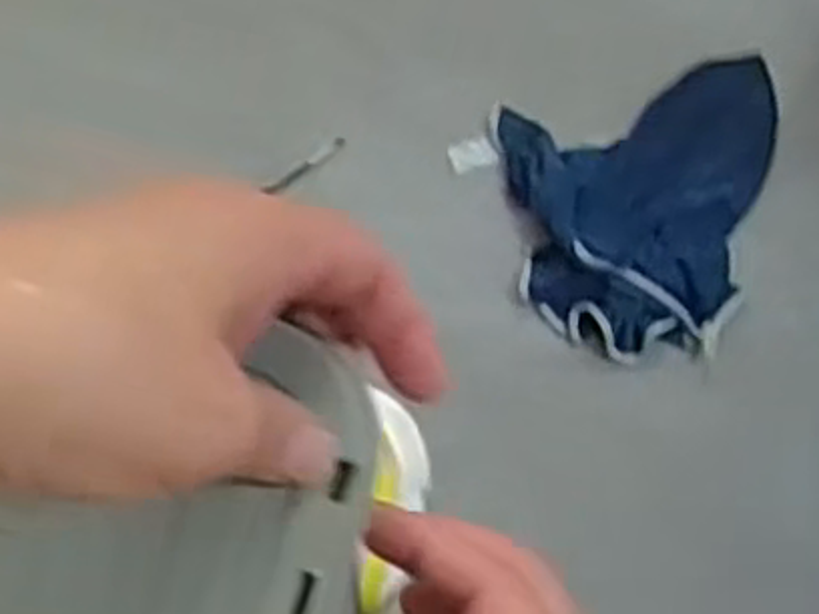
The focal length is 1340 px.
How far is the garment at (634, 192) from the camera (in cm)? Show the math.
Endpoints: (706, 61), (706, 354)
Actual span: about 26.7 cm
Apparent span = 354 - 61 = 293 px
Distance = focal length * actual span / apparent span = 1340 * 26.7 / 293 = 122.1 cm
